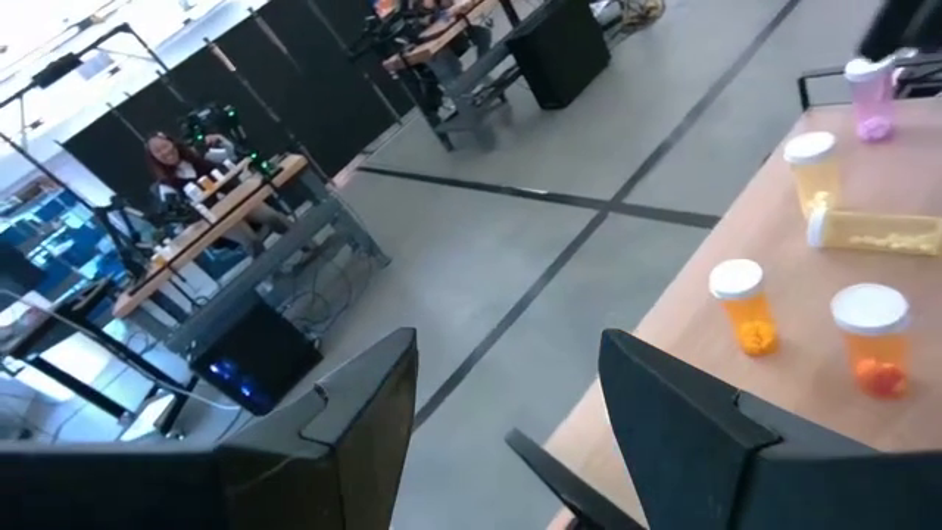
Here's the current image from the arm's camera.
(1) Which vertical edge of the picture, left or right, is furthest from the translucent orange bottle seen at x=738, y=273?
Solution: Left
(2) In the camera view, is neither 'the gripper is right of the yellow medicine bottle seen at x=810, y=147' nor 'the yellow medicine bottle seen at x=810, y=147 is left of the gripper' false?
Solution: No
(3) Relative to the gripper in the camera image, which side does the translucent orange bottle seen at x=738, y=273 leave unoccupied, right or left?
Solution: Left
